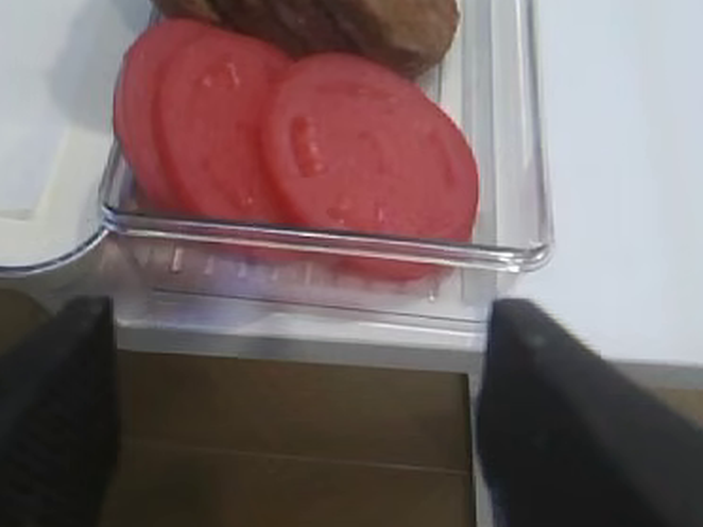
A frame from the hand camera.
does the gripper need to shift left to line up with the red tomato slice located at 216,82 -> yep
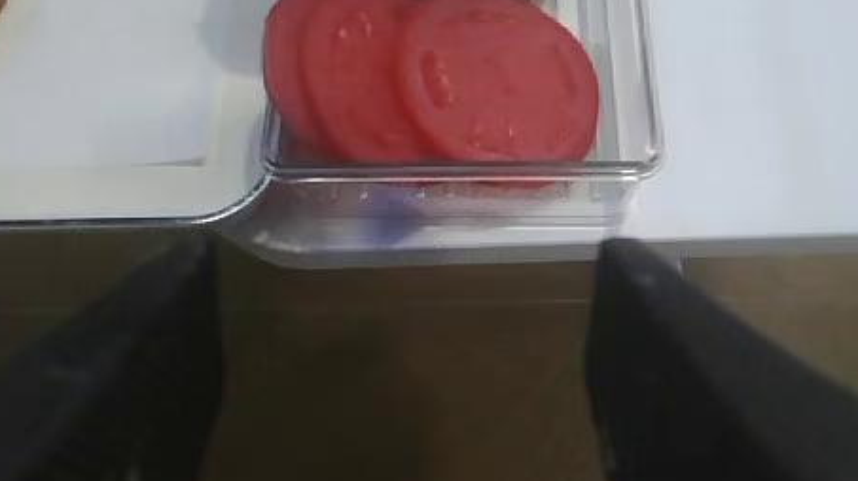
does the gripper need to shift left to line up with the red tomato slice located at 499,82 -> nope
